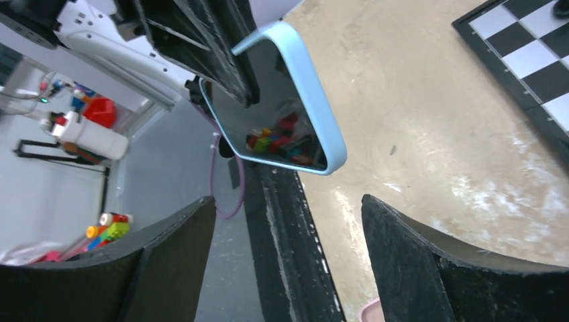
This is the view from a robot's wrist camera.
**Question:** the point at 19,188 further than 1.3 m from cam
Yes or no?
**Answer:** Yes

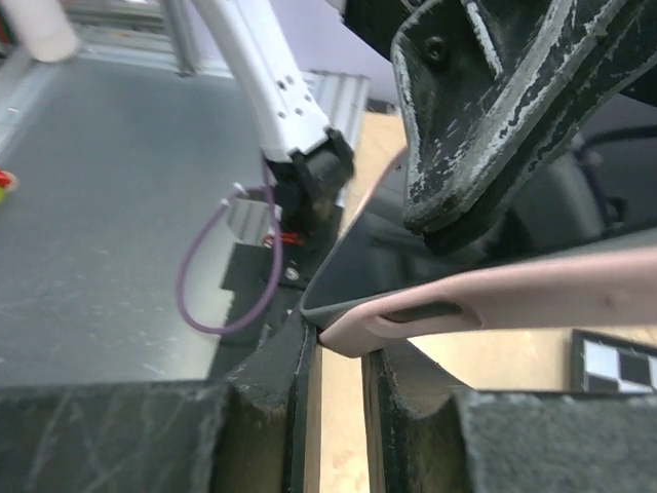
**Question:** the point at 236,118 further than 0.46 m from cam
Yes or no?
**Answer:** Yes

